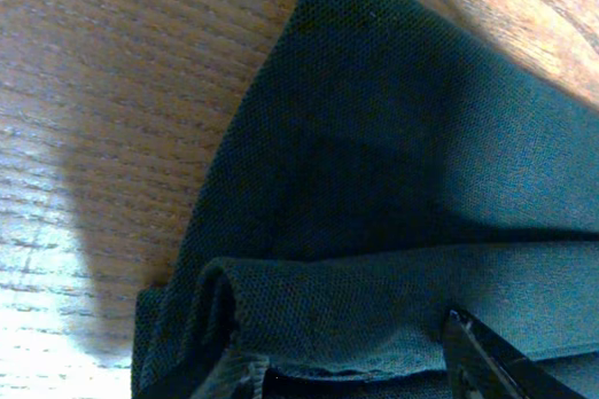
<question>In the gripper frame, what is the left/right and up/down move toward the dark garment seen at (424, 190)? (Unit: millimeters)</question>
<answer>Go 21mm to the right and 28mm up.</answer>
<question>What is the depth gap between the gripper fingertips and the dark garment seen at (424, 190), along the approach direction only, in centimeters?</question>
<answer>Close to 2.5cm.</answer>
